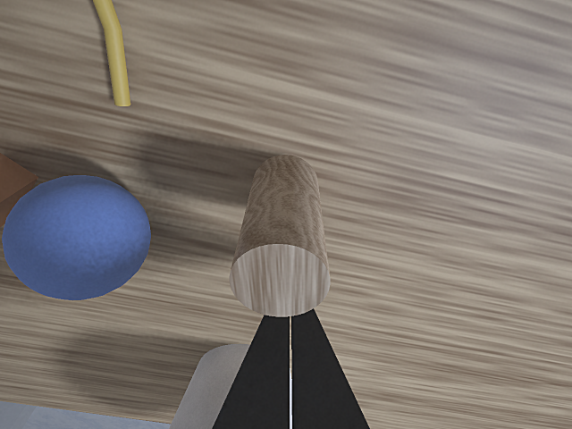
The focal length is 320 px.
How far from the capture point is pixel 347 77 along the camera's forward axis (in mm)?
100

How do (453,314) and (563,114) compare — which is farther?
(453,314)

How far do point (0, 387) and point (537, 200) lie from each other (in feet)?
1.06

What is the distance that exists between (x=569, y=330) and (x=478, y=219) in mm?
96

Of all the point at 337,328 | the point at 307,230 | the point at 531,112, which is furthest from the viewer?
the point at 337,328

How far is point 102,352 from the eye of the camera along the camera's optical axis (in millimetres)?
185

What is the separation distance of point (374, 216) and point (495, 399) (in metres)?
0.17

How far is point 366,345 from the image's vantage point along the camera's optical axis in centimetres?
17.5

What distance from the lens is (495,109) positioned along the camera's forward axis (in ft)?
0.34

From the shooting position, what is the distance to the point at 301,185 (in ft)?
0.32

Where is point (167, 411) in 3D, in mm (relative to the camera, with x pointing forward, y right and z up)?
(222, -83, -138)

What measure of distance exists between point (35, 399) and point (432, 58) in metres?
0.30

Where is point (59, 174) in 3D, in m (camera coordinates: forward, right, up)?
(0.122, -0.087, 0.015)

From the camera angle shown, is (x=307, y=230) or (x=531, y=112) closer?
(x=307, y=230)

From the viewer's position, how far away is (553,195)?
12.1cm

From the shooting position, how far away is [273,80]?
101mm

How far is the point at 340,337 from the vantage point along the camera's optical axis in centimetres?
17.2
